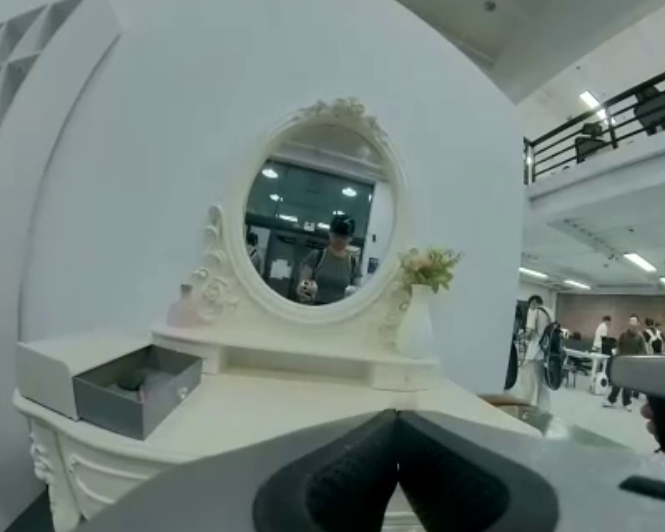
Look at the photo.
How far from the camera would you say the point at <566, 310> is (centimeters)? 394 cm
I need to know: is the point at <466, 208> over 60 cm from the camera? yes
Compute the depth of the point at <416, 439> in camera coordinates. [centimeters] 8 cm
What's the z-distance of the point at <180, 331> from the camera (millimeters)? 567 mm
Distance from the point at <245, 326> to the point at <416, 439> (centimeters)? 67 cm
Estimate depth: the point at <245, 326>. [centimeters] 68 cm
